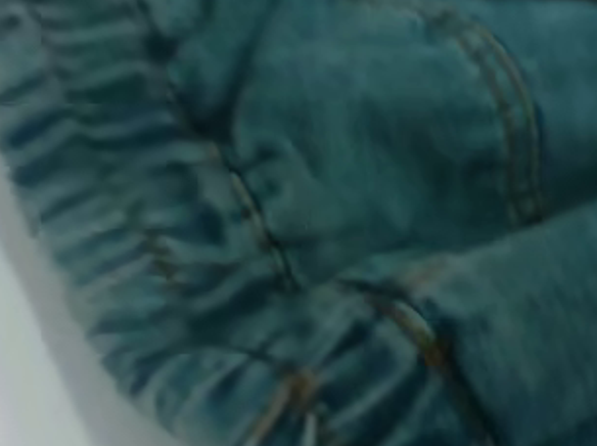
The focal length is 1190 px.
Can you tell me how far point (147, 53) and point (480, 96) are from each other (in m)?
0.07

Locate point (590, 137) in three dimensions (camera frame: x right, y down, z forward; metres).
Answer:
(0.066, -0.019, 0.270)

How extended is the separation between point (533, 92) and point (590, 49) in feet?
0.07

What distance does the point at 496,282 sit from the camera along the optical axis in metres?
0.23

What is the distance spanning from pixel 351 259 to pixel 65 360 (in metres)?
0.06

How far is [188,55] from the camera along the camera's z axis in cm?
26.3

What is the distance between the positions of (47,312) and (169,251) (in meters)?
0.03

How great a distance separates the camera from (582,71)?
274mm

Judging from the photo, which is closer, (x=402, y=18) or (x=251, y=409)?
(x=251, y=409)

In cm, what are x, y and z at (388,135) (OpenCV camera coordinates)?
(1.9, -1.9, 25.6)

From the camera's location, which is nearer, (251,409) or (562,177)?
(251,409)

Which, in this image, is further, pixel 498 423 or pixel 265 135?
pixel 265 135

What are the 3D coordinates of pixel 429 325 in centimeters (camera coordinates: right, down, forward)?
(2.4, 1.9, 21.8)

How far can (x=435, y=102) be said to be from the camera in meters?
0.26

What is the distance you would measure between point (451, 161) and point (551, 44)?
1.61 inches

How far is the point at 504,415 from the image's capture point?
217 mm

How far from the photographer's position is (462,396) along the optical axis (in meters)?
0.22

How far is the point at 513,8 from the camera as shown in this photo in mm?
280

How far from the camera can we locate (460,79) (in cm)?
26.5

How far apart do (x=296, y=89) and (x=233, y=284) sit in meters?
0.05

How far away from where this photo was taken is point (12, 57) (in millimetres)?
247
